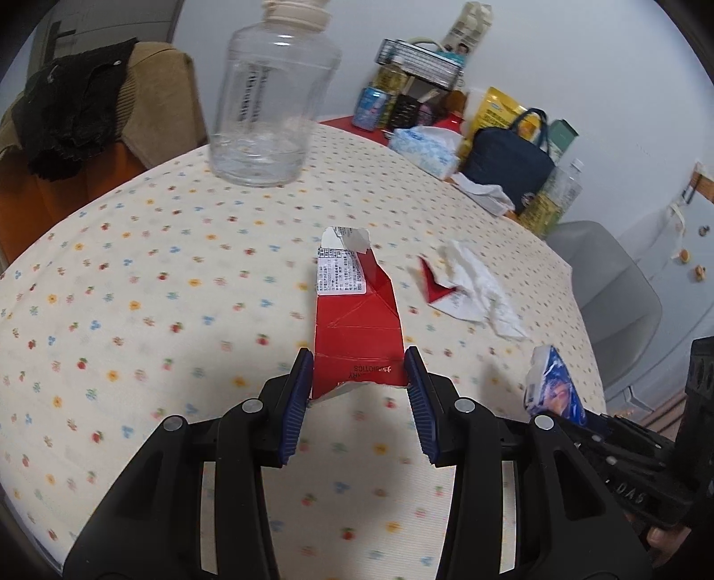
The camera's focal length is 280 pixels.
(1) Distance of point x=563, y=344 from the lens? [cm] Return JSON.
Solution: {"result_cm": 29.2}
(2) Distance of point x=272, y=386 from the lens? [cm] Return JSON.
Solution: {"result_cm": 8.9}
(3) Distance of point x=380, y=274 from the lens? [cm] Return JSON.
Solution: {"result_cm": 15.8}
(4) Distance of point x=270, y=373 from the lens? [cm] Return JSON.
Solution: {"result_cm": 14.9}
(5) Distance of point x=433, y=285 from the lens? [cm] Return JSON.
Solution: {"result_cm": 24.3}
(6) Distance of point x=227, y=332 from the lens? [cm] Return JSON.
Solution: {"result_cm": 15.6}
